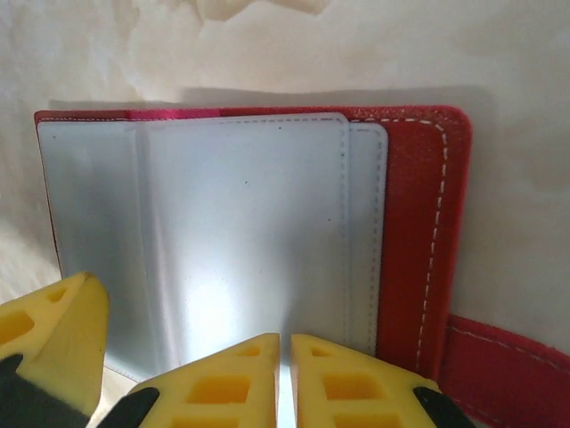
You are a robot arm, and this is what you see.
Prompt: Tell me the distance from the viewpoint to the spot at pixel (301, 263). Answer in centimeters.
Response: 8.4 cm

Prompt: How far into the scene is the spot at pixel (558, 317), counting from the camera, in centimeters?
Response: 6.2 cm

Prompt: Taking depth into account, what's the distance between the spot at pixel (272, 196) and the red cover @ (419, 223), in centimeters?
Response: 3.3 cm

